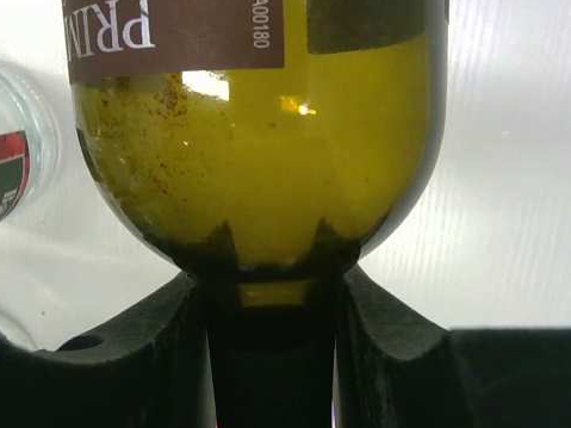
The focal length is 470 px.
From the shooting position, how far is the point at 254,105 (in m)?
0.076

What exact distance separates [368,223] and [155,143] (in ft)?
0.140

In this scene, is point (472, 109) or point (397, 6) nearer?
point (397, 6)

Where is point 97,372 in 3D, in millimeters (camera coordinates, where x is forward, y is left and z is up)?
(52, 21, -17)

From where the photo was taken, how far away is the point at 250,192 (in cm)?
8.2

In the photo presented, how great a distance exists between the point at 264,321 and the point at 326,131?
0.043m

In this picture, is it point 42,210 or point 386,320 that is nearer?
point 386,320

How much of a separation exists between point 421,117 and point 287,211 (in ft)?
0.104

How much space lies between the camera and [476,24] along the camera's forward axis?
0.233 m

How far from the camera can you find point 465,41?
0.236 m

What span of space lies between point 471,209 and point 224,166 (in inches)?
8.60

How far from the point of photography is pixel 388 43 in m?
0.079

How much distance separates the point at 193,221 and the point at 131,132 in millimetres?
19

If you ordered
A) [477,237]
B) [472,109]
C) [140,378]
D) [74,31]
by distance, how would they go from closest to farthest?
1. [140,378]
2. [74,31]
3. [472,109]
4. [477,237]

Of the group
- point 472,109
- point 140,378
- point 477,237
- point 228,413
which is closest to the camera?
point 140,378

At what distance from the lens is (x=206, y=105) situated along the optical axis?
77 mm

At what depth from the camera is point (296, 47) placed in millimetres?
74

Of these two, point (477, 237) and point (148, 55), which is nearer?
point (148, 55)

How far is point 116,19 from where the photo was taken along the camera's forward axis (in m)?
0.076

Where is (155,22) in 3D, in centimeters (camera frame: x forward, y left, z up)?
(7.3, 2.1, 3.1)

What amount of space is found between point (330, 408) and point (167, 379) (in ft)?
0.172

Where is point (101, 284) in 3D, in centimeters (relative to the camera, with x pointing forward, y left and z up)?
(29.1, 11.3, -4.3)

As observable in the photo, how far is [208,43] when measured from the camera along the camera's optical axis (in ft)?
0.238
